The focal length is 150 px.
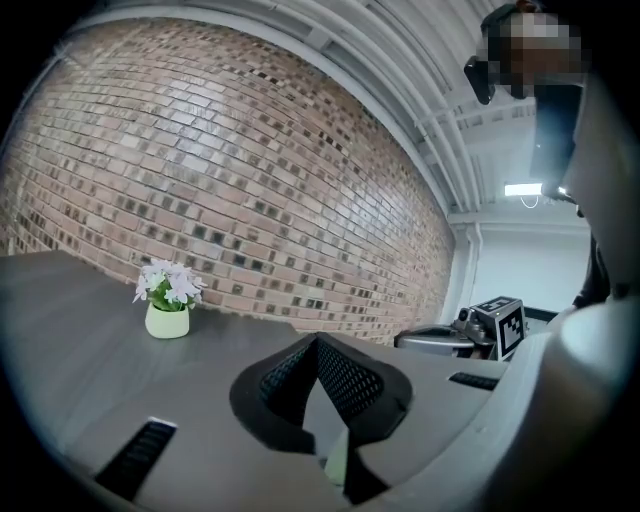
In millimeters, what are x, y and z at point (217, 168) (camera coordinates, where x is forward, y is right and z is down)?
(494, -415, -355)

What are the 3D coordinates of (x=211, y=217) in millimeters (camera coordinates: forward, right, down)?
(509, -425, -150)

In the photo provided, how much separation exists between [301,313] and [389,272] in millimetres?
770

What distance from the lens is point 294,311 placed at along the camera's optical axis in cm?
73.4

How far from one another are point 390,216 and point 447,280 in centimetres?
220.1

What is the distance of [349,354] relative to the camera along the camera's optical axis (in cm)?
7.1

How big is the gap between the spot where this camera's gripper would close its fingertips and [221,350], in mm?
422

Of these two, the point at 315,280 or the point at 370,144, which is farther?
the point at 370,144

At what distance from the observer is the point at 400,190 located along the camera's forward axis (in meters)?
1.145

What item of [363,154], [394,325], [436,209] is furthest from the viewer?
[436,209]

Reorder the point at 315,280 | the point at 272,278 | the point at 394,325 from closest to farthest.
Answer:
1. the point at 272,278
2. the point at 315,280
3. the point at 394,325

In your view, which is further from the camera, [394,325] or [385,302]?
[394,325]

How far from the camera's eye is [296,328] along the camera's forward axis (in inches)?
29.46

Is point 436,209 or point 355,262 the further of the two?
point 436,209

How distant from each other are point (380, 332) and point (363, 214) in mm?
994

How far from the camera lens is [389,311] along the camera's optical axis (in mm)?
1204

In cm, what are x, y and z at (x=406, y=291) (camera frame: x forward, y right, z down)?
(133.3, 84.4, 35.0)

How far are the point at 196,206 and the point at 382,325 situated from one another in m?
1.464

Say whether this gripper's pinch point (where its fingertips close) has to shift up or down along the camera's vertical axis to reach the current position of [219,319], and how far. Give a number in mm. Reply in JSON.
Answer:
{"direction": "down", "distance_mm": 192}

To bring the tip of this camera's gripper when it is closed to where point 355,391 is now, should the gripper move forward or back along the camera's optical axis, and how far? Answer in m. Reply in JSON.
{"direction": "back", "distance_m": 0.051}

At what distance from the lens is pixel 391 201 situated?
1.082 meters

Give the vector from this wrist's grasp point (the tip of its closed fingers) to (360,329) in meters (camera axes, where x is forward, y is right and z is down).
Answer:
(0.911, 0.290, 0.489)

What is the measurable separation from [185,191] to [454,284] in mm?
3529

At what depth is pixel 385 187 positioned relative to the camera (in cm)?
103.0

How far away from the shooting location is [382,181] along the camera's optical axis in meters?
1.010

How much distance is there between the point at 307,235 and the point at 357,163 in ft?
1.955

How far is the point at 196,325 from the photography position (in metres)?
0.387
